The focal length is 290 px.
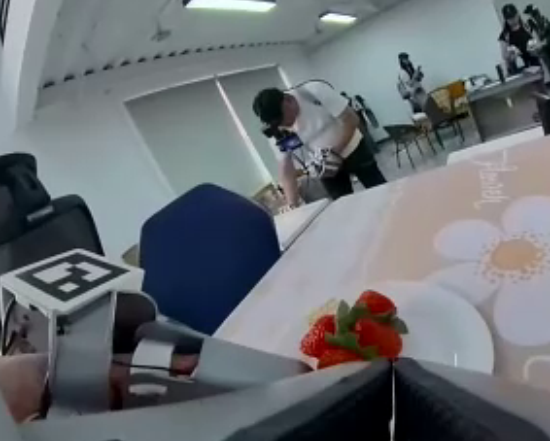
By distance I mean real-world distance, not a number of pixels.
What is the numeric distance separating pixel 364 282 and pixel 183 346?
0.186m

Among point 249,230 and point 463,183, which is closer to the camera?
point 463,183

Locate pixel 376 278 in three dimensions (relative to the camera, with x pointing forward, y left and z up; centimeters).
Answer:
(27.9, -9.8, -6.0)

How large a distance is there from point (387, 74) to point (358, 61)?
578 mm

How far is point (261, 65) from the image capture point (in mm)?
5040

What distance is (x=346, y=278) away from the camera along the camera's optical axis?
314 millimetres

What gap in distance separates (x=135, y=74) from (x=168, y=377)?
439.8 centimetres

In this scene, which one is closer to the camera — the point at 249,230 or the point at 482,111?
the point at 249,230

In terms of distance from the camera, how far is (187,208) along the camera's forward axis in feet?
3.212

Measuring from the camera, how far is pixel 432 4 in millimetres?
3722

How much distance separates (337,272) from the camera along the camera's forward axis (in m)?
0.338

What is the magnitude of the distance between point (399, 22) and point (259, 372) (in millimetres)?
5613

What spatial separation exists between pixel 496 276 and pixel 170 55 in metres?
4.761

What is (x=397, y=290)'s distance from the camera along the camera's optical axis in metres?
0.236

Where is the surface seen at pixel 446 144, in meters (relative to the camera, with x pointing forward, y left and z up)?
(3.568, -2.349, 1.111)

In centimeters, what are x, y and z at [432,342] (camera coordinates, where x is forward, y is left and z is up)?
(17.2, -10.2, -8.7)

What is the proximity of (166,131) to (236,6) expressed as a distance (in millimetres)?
1841

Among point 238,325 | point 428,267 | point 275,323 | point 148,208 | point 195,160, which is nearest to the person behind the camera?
point 428,267

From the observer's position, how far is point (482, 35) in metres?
3.492

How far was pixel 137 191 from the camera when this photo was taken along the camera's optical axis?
3624mm

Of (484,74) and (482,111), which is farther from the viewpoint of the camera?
(484,74)

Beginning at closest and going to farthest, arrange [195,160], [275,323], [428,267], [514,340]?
[514,340]
[428,267]
[275,323]
[195,160]

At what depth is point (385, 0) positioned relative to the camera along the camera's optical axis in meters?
4.086
